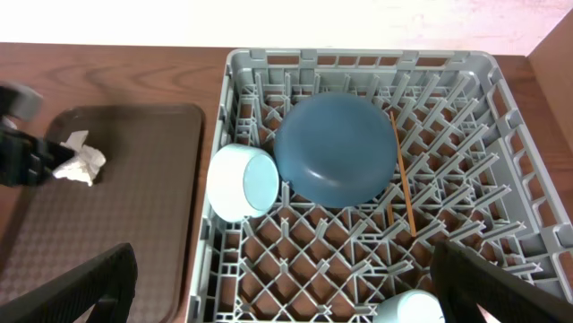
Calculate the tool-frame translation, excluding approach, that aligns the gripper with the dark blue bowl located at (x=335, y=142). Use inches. Right: 2.9 inches, then down: 3.3 inches.
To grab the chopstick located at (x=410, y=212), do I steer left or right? Right.
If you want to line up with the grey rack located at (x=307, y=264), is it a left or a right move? Right.
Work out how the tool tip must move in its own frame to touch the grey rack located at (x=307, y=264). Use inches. Right: 1.4 inches, then down: 10.3 inches, then forward: 10.6 inches.
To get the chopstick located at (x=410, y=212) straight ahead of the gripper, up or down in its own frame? Down.
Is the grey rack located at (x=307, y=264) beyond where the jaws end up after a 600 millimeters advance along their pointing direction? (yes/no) No.
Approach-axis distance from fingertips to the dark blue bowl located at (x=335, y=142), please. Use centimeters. 33.4 centimeters.
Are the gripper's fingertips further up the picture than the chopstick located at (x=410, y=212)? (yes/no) No.
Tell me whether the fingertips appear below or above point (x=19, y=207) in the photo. Below.
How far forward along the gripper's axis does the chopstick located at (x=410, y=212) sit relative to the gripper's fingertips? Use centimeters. 31.7 centimeters.
